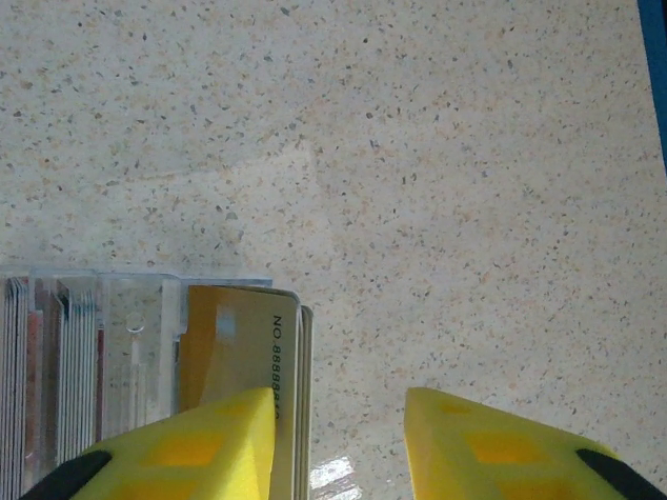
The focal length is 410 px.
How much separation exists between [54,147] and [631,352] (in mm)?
358

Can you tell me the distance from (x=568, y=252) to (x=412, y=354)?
124 millimetres

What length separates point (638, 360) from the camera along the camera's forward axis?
0.278m

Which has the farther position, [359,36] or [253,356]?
[359,36]

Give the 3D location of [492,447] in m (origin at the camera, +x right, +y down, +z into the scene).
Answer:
(0.028, 0.035, 0.071)

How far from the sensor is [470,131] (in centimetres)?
24.0

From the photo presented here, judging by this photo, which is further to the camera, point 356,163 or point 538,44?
point 538,44

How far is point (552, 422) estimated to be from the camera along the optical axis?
0.258 m

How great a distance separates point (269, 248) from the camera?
0.679 feet

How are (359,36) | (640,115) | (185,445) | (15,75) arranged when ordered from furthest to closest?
(640,115) > (359,36) > (15,75) > (185,445)

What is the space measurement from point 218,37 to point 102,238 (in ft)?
0.362

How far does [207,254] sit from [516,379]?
0.195 meters

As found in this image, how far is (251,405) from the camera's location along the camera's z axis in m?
0.079

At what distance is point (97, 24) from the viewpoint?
18.5cm

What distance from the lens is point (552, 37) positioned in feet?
0.844

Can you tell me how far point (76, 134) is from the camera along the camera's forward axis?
0.182 m

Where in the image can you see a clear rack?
[127, 334]

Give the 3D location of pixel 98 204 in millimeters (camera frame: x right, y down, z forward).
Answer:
(-106, -20, 185)

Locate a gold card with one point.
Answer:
(233, 339)
